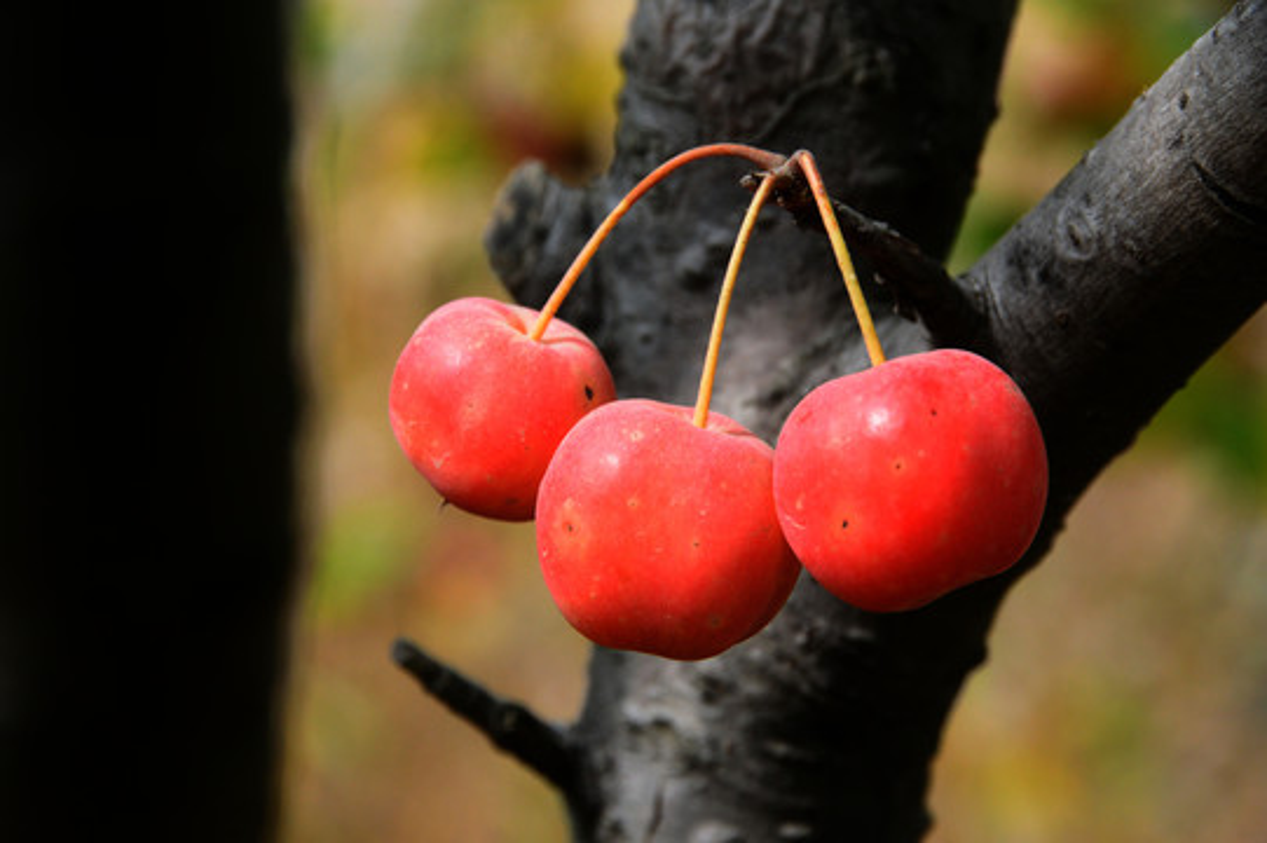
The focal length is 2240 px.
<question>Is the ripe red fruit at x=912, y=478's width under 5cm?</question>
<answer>Yes</answer>
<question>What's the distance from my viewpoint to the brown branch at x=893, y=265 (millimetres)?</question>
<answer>217mm, roughly.</answer>
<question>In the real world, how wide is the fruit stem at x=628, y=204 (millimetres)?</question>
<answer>Just about 1mm.</answer>
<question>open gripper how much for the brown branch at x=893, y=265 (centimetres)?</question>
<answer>Something like 0.5cm.</answer>
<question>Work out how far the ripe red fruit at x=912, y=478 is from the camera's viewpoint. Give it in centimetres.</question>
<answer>It's 19.2cm away.</answer>
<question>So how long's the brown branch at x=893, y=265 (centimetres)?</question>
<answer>It comes to about 2.9cm.</answer>
